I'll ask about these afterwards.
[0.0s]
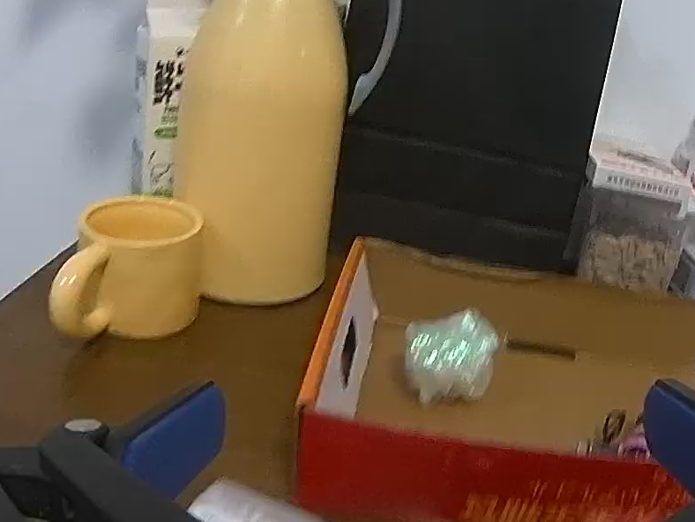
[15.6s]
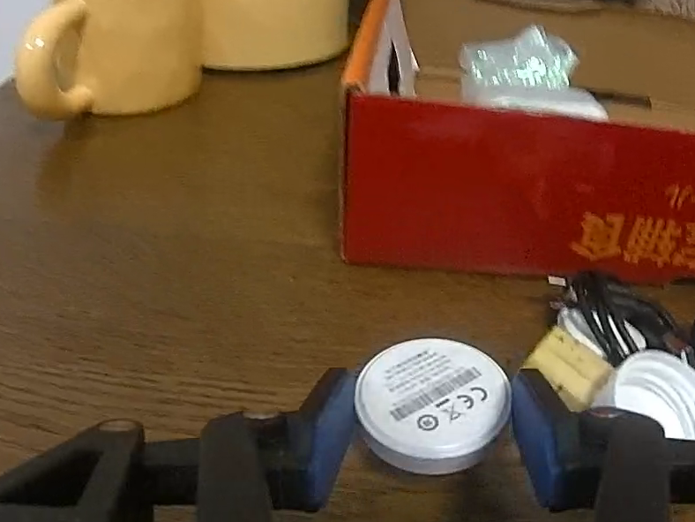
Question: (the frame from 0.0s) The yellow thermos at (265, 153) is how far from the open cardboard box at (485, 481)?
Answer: ~297 mm

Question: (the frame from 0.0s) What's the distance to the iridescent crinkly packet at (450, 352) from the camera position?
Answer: ~422 mm

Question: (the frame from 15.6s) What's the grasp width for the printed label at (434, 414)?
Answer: ~22 mm

